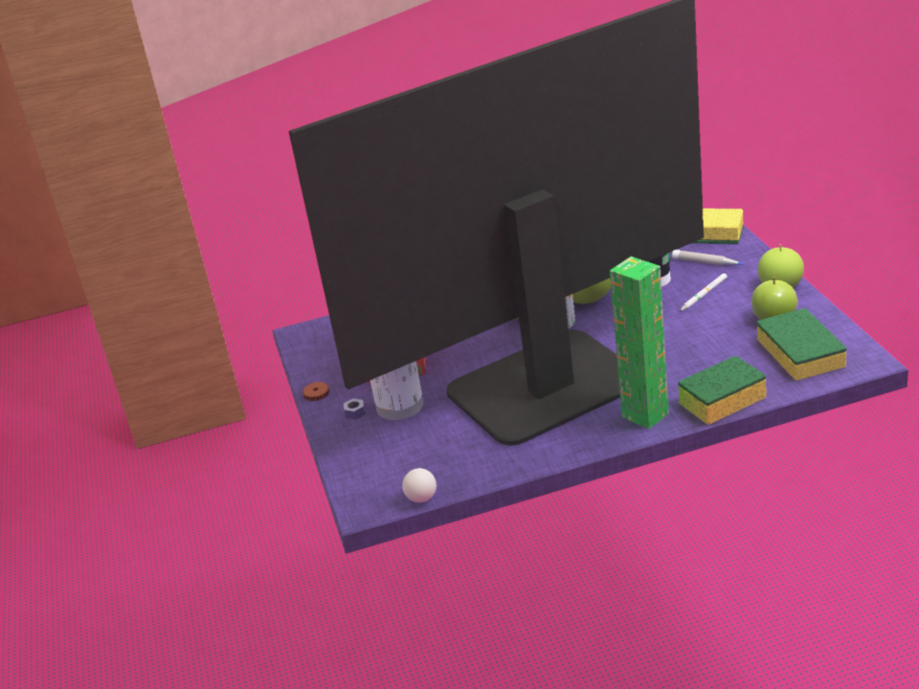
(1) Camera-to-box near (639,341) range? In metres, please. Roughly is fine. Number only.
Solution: 1.5
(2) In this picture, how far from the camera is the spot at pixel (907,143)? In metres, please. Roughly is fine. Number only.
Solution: 3.9
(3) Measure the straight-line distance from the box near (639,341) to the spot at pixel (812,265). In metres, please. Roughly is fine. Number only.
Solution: 2.0
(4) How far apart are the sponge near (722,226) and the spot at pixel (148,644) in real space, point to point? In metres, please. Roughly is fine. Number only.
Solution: 1.4
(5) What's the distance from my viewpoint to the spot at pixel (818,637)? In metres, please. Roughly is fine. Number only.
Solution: 2.3
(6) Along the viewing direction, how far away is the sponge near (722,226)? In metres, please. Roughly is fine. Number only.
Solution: 1.9
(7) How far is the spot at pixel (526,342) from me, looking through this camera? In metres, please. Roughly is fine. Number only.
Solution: 1.6
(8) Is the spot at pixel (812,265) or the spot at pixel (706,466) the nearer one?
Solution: spot at pixel (706,466)
